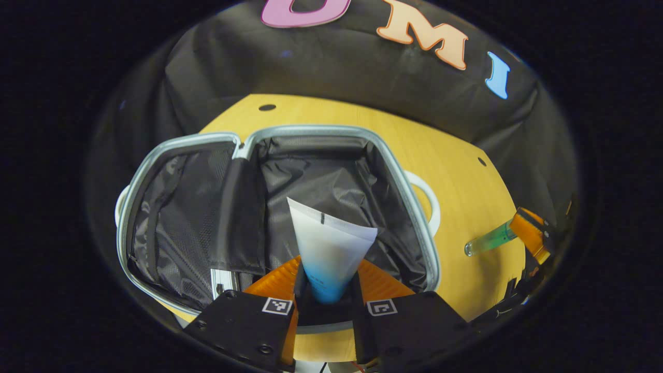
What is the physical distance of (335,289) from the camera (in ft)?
0.33

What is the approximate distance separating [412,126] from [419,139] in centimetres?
8.2

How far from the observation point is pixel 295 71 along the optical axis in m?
0.40

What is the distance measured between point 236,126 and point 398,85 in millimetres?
513

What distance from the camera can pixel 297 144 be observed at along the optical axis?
0.27m

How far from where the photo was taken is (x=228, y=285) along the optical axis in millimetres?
116

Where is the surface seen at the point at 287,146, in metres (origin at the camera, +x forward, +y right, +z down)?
(0.267, -0.076, -0.084)

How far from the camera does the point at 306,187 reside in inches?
10.38

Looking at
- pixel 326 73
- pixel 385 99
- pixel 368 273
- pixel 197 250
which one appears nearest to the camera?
pixel 368 273

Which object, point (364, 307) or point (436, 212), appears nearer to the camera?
point (364, 307)

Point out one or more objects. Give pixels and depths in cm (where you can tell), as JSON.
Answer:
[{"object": "open suitcase", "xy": [331, 207], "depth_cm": 25.2}, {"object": "mesh pocket", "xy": [182, 217]}, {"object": "pale handle", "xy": [434, 204], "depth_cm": 28.4}, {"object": "desk", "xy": [465, 186], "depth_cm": 35.2}]

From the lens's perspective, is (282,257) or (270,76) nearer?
(282,257)

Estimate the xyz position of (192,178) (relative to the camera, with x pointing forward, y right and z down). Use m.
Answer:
(0.199, -0.225, -0.021)

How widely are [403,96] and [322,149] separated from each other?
1.351ft

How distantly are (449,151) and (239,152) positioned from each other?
592mm

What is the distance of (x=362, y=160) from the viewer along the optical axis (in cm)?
31.2

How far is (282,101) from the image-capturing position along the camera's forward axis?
0.47 m

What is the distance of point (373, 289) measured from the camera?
8.2cm
